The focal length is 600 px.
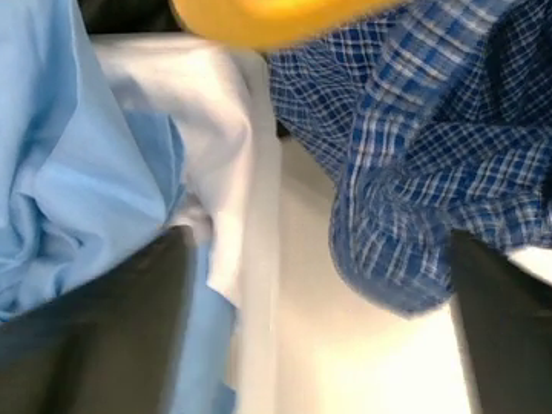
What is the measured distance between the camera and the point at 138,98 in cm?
29.4

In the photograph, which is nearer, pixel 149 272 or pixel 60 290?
pixel 149 272

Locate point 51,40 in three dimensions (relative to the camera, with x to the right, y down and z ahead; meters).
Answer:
(-0.099, -0.074, 0.270)

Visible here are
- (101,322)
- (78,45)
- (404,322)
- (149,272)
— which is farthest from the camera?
(404,322)

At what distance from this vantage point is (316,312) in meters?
0.382

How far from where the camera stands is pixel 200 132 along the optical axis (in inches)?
11.75

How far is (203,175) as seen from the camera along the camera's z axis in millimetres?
305

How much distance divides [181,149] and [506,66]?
181mm

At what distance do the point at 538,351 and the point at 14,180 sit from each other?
26.5 cm

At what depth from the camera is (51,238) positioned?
313 mm

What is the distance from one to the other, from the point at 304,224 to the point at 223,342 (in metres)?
0.116

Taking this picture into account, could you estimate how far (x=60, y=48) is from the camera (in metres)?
0.272

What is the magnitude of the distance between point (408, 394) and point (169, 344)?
0.266 metres

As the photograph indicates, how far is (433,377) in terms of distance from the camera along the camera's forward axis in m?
0.359

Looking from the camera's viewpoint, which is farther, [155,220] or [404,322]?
[404,322]

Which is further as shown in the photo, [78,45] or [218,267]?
[218,267]

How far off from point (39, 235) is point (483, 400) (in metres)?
0.253

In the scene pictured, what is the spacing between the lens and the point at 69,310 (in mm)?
95

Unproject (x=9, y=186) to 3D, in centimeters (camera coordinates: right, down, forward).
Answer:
(-12.4, -1.0, 29.2)

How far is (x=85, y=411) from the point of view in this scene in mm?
85

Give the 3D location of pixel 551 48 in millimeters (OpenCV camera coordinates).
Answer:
(149, -86, 306)

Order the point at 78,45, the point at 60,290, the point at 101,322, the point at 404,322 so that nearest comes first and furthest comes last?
the point at 101,322 < the point at 78,45 < the point at 60,290 < the point at 404,322

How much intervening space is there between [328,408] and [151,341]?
0.906 ft
